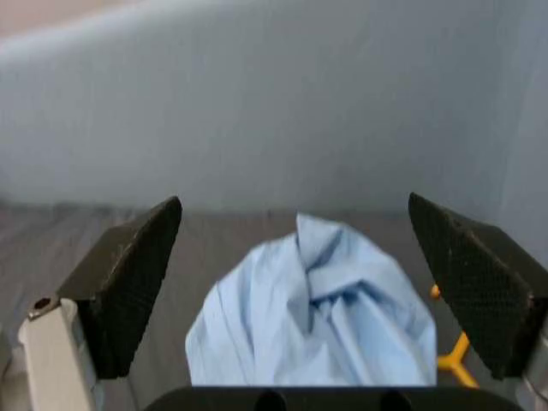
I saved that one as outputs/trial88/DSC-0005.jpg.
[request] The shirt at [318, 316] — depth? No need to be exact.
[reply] The camera is 0.34 m from the shirt at [318, 316].
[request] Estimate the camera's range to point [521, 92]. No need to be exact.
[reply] It's about 0.40 m away.
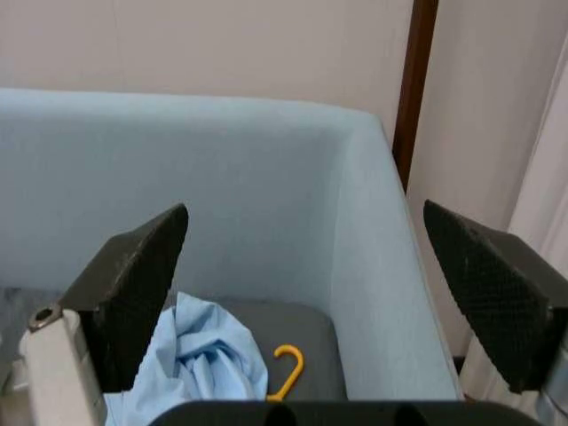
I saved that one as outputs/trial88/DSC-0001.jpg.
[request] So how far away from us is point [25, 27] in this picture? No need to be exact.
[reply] Estimated at 0.43 m.
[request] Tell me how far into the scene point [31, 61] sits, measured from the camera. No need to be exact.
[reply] I'd estimate 0.44 m.
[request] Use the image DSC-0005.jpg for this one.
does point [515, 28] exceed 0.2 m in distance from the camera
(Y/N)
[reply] Y
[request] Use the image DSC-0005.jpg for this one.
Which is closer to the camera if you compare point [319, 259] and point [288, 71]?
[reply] The closer one is point [319, 259].
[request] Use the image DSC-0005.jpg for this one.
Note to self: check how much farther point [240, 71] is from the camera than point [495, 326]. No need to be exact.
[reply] It's 0.45 m deeper.
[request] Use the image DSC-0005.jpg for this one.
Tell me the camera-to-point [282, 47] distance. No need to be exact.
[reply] Point [282, 47] sits about 0.49 m away.
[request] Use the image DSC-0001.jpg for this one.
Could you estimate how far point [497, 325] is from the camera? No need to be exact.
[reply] 0.08 m or so.
